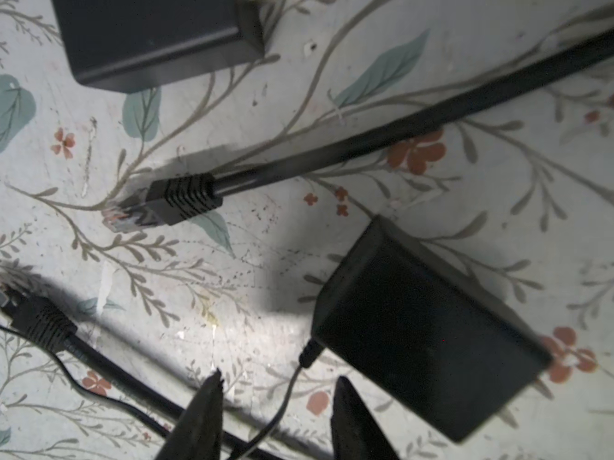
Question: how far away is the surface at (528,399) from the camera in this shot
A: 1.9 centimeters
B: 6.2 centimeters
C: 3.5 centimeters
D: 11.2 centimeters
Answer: D: 11.2 centimeters

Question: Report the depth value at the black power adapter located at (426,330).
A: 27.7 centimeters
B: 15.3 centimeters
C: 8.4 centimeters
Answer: C: 8.4 centimeters

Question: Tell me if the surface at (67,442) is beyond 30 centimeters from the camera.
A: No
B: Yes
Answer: A: No

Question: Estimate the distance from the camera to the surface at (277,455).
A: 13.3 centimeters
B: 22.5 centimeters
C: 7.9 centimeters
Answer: A: 13.3 centimeters

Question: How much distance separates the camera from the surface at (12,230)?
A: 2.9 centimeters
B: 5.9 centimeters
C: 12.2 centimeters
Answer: C: 12.2 centimeters

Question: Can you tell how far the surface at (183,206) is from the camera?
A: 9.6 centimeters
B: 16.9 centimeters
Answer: A: 9.6 centimeters

